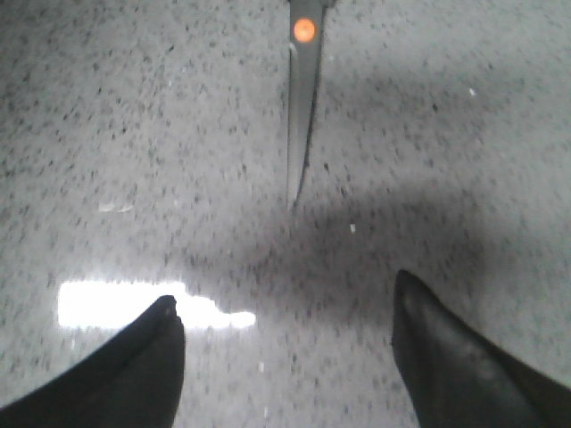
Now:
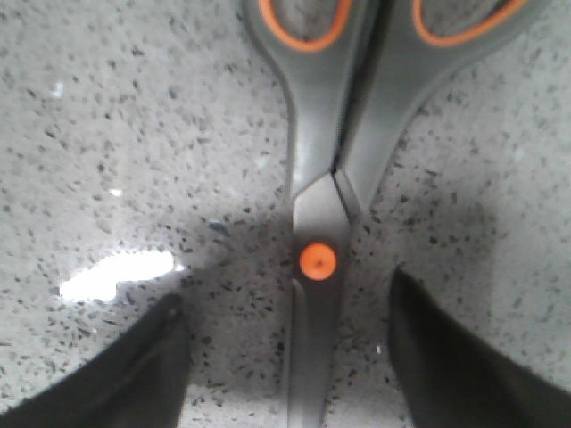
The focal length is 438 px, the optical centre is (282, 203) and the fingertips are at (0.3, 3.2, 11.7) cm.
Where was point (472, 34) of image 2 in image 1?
out of view
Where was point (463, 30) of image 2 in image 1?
out of view
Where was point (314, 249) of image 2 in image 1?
[302, 20]
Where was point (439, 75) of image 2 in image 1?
out of view
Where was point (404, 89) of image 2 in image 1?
out of view
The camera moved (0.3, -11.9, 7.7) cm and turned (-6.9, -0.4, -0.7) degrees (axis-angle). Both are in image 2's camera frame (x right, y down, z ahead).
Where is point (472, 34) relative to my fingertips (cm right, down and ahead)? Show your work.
In image 1: out of view, so can't triangulate
Estimated depth ~ 11.0 cm
Right of the camera = (x - centre x) * depth / focal length = (472 - 282) * 11.0 / 438 = 4.8 cm
Down from the camera = (y - centre y) * depth / focal length = (34 - 203) * 11.0 / 438 = -4.2 cm
Offset = (right, down, depth) - fingertips = (4.8, -4.2, 11.0) - (0.3, 3.2, 11.7) = (4.5, -7.4, -0.7) cm
Between the fingers? no
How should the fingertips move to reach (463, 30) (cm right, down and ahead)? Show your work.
In image 1: out of view, so can't triangulate
Estimated depth ~ 11.2 cm
Right of the camera = (x - centre x) * depth / focal length = (463 - 282) * 11.2 / 438 = 4.6 cm
Down from the camera = (y - centre y) * depth / focal length = (30 - 203) * 11.2 / 438 = -4.4 cm
Offset = (right, down, depth) - fingertips = (4.6, -4.4, 11.2) - (0.3, 3.2, 11.7) = (4.3, -7.6, -0.5) cm
Between the fingers? no
